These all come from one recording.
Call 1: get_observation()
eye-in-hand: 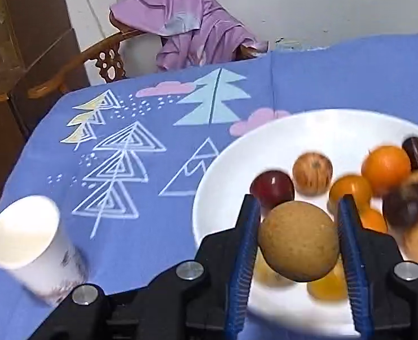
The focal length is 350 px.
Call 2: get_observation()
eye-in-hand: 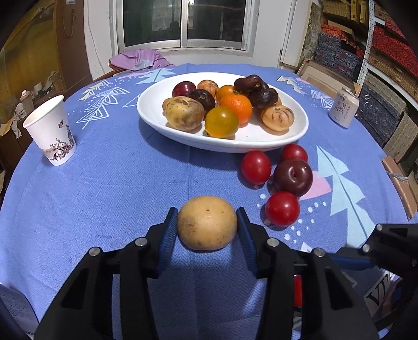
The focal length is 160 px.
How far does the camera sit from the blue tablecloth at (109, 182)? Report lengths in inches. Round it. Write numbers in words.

Six inches.

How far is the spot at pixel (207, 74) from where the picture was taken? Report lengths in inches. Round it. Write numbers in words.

Twelve inches.

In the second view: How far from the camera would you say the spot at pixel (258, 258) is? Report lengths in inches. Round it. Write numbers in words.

Three inches.

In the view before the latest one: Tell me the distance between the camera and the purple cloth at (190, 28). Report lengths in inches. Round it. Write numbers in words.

Thirty-nine inches.

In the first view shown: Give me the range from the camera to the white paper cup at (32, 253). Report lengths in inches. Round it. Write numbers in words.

Ten inches.

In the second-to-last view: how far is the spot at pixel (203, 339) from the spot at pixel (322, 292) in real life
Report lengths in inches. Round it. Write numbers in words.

Seven inches.

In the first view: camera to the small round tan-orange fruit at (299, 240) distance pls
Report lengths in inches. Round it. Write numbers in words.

Four inches.

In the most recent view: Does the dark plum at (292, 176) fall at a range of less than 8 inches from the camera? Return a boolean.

True

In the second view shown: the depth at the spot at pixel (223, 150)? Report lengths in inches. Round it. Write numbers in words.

Six inches.

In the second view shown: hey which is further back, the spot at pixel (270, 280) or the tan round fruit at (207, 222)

The tan round fruit at (207, 222).

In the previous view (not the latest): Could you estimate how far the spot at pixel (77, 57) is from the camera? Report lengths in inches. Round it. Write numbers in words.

Thirty-nine inches.

